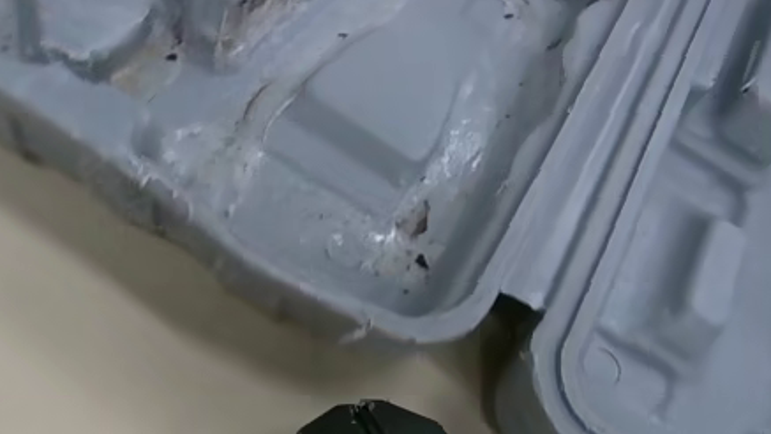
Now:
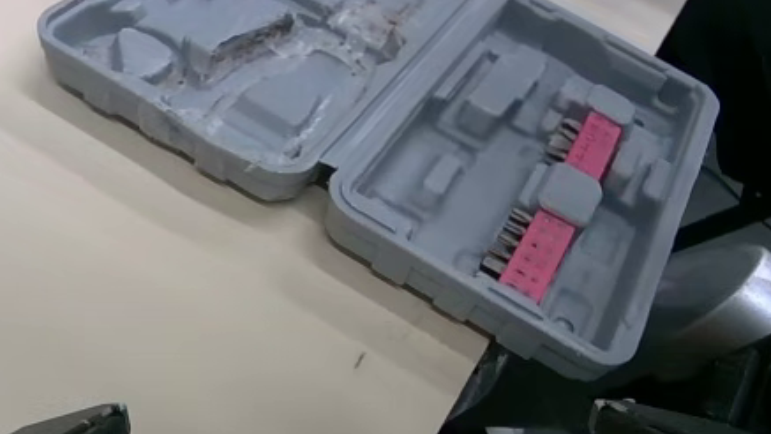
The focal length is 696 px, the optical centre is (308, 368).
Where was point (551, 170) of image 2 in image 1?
out of view
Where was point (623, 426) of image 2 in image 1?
on the gripper
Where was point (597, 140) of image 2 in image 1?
out of view
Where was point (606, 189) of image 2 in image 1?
out of view
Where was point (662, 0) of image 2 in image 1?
out of view
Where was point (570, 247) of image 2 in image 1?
out of view
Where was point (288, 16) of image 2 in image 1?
out of view
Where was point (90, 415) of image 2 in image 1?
on the gripper
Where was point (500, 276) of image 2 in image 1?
moved
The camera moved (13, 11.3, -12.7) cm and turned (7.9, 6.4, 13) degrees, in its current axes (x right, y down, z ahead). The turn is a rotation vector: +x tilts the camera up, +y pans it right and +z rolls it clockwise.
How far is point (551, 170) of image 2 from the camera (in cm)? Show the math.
Match in image 1: out of view, so can't triangulate
Depth ≈ 27.5 cm
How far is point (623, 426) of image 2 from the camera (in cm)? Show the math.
Match in image 1: it moves with the camera, so can't triangulate
Depth ≈ 9.6 cm
